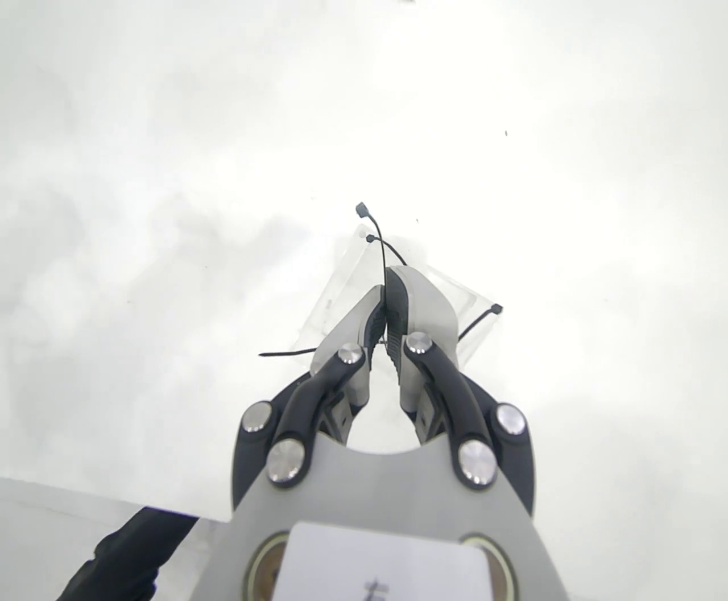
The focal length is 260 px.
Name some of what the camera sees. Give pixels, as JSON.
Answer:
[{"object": "clear plastic tray", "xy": [340, 279]}, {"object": "thin black zip tie", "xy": [361, 211]}]

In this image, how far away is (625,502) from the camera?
0.593ft

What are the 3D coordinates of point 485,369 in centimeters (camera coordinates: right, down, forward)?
(7.2, 6.4, 18.3)

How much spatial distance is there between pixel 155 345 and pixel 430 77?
11.57 inches

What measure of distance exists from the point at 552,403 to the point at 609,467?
2.40 inches

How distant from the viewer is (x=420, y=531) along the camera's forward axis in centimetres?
4.9

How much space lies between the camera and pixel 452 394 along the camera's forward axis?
72 mm

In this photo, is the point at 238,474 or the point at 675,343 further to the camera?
the point at 675,343

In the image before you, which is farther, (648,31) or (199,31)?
(199,31)

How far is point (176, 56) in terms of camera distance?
0.601 ft

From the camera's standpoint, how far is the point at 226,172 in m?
0.189

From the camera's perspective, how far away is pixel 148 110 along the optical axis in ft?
0.623

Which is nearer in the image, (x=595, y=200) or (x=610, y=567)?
(x=595, y=200)

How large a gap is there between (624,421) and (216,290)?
1.029ft

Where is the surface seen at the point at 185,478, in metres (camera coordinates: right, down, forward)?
(-0.178, 0.175, 0.225)

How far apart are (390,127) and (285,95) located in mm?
78

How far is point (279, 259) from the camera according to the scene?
0.629 ft

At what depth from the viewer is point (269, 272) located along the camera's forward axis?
0.194m
